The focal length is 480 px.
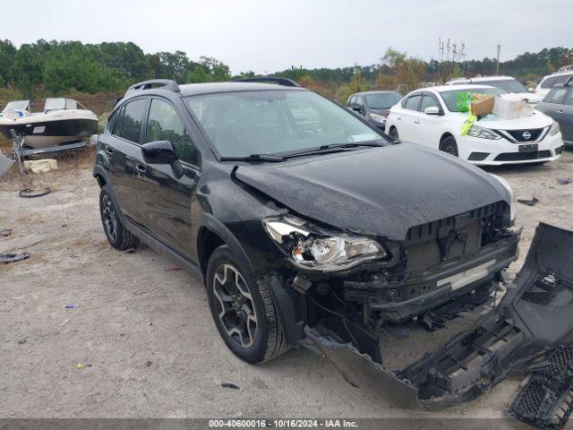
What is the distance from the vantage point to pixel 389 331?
258 cm

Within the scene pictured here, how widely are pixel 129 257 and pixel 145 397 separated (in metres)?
2.74

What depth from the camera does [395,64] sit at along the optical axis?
118 ft

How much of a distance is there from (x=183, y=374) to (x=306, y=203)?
1535 millimetres

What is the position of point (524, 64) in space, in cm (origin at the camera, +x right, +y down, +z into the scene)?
(3012, -1900, 6056)

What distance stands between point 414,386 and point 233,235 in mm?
1333

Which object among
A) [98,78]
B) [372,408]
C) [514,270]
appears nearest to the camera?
[372,408]

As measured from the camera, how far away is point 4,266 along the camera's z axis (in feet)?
18.2

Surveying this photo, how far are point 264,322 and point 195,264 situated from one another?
105 cm

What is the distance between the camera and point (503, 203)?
291 centimetres

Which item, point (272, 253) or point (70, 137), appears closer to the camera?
point (272, 253)

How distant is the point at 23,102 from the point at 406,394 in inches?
598

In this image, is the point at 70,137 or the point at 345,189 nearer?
the point at 345,189

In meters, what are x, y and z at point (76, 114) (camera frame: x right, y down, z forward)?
(-5.89, -2.83, 13.42)

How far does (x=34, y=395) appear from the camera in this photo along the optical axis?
3.13m

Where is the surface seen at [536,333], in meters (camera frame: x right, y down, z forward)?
(1.49, 0.71, 2.84)

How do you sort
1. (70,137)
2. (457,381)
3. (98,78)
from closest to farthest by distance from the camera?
(457,381)
(70,137)
(98,78)

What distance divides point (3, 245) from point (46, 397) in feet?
13.4

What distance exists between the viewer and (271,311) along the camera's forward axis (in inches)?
111

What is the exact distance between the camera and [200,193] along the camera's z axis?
3.31m

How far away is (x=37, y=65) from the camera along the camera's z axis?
120 feet

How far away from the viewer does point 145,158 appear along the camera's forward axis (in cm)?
355

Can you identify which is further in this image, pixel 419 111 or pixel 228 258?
pixel 419 111
